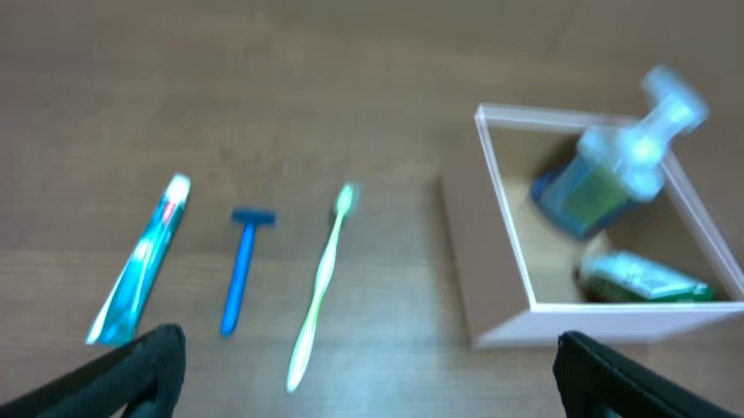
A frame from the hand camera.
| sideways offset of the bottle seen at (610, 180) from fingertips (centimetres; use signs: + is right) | 21.6 |
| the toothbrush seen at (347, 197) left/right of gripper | left |
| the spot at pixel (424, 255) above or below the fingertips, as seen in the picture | above |
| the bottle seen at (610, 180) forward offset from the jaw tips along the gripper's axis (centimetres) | 24.9 |
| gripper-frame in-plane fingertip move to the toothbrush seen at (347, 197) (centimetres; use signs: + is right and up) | [-2.6, -7.8] |
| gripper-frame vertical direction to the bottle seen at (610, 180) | down |
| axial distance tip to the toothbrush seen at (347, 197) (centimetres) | 26.4 |
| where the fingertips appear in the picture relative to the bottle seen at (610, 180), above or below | below |
